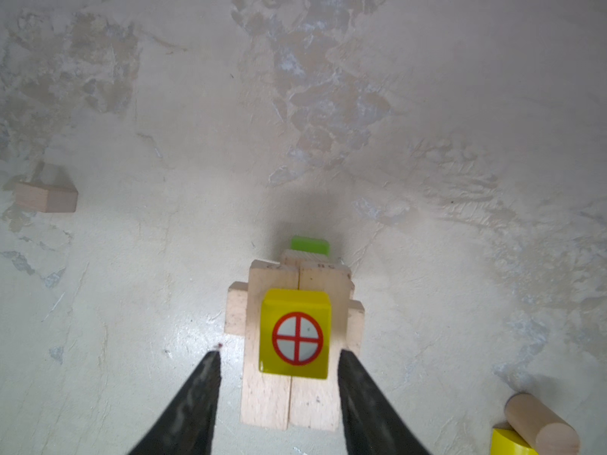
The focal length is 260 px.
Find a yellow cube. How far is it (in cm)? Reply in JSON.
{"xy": [295, 311], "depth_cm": 10.5}
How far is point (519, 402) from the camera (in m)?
0.21
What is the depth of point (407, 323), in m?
0.22
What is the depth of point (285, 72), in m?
0.22
